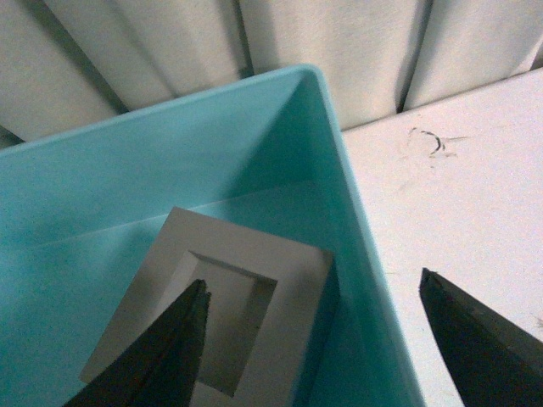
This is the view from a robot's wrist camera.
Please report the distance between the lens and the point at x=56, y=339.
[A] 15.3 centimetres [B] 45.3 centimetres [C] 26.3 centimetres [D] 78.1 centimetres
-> [C]
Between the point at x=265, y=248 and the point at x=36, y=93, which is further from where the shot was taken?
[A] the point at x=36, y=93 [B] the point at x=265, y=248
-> [A]
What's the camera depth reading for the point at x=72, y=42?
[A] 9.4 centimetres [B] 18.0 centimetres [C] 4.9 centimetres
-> [B]
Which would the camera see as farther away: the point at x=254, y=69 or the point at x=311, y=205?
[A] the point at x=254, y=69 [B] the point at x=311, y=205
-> [B]
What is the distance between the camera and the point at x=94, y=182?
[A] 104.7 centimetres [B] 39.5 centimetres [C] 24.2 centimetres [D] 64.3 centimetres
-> [C]
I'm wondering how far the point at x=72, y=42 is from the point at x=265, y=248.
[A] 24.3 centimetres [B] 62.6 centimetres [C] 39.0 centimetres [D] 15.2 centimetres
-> [D]
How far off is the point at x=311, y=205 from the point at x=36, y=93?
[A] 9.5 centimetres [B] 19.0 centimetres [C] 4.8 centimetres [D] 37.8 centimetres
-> [B]
